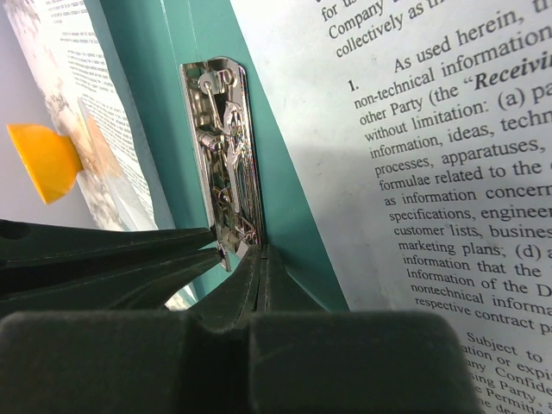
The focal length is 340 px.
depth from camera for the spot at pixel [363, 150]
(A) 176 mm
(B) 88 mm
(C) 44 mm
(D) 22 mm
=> (B)
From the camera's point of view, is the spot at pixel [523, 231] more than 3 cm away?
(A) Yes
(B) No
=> (A)
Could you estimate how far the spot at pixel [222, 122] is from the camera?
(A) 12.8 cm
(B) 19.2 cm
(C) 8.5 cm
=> (A)
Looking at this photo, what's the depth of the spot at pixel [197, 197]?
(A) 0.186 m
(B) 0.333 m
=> (A)
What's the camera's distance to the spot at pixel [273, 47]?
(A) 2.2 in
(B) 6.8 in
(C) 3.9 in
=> (C)
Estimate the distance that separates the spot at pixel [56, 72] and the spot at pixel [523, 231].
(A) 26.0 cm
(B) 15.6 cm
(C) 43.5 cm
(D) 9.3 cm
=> (C)
